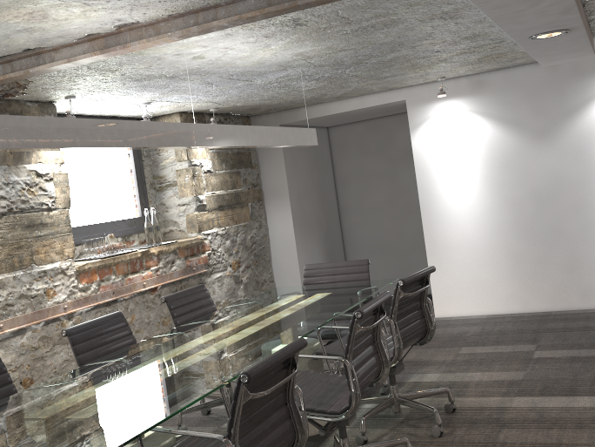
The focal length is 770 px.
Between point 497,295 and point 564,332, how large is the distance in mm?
1055

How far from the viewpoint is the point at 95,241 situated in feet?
17.7

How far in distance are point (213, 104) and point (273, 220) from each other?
1.79 m

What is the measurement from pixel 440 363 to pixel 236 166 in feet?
9.31

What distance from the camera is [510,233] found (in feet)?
22.7

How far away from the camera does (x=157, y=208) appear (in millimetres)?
6662

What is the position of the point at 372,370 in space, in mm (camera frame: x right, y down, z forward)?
(340, 666, 3533)

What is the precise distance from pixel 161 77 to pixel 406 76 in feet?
8.00

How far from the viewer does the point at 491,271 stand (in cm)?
700

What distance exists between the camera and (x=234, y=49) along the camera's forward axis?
162 inches

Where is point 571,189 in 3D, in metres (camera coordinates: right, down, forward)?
(2.33, -0.29, 6.68)

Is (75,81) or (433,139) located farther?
(433,139)

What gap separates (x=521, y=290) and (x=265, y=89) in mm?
2929

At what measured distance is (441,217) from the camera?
7126 millimetres

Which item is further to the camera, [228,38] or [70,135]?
[228,38]

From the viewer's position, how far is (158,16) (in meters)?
3.15

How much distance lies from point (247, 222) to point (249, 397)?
16.5ft

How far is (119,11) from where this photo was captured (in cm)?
299

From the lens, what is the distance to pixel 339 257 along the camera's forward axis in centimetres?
881

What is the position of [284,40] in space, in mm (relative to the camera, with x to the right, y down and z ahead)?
(-67, -968, 4070)

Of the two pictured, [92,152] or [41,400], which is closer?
[41,400]

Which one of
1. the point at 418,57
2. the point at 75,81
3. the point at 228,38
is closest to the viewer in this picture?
the point at 228,38

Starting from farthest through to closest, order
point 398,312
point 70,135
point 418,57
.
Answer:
point 418,57 → point 398,312 → point 70,135
